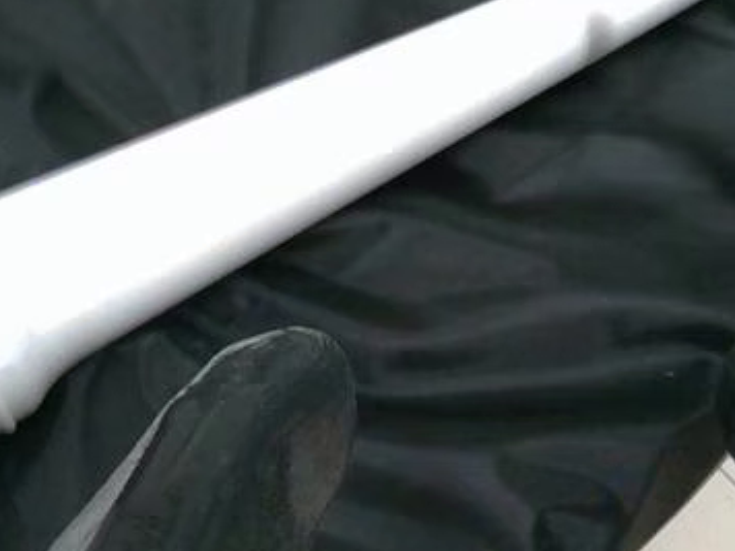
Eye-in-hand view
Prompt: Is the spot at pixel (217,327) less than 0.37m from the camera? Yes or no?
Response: Yes

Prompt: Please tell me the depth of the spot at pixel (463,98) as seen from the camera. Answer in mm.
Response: 227mm

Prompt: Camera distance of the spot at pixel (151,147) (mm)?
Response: 198mm

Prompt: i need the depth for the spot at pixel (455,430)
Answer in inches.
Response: 7.7in

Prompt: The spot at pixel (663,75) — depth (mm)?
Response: 266mm

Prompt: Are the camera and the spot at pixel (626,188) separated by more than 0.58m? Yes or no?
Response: No

